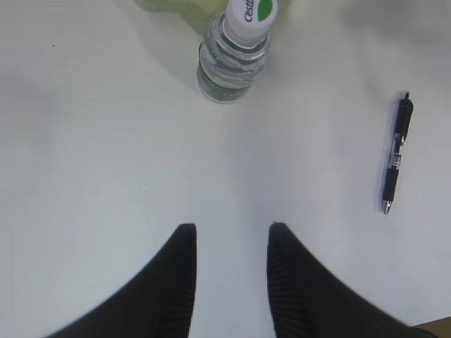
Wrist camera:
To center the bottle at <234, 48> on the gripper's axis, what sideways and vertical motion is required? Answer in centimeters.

Right 0.3 cm, up 5.9 cm.

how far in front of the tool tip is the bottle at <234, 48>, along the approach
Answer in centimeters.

17.1 cm.

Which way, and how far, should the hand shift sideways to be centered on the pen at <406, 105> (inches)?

Right 8.3 in.

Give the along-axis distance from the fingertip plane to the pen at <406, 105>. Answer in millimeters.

313 mm.

